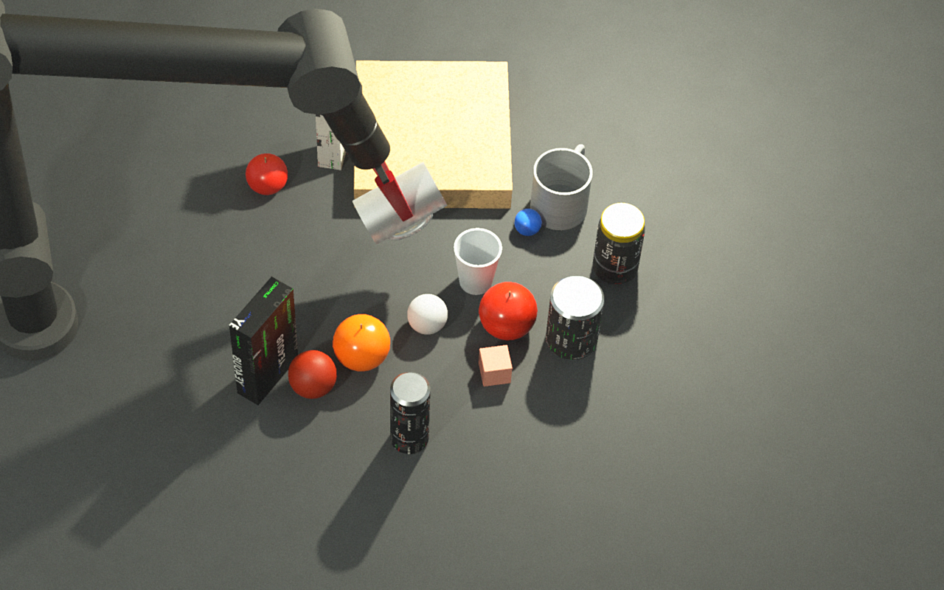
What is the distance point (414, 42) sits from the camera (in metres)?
3.113

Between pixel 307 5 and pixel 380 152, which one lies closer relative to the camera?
pixel 380 152

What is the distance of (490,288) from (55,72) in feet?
2.384

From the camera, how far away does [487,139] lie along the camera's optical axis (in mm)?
2949

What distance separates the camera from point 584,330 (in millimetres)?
2722

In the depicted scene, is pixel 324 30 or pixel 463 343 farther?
pixel 463 343

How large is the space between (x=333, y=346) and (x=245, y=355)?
15.3 centimetres

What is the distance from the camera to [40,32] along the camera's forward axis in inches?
90.71

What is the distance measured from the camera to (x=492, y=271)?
9.180 ft

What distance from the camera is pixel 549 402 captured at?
2747 mm

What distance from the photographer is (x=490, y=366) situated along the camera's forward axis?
8.960 feet

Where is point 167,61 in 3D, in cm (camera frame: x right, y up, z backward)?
(-36.7, 28.1, -237.8)

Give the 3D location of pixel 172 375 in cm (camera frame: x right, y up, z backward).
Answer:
(-41.7, -11.1, -275.1)

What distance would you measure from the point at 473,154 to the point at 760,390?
0.553 m

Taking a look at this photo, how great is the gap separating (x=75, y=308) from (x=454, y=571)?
0.660 meters

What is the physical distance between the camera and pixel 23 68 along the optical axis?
231.0 centimetres

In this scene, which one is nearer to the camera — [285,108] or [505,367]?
[505,367]
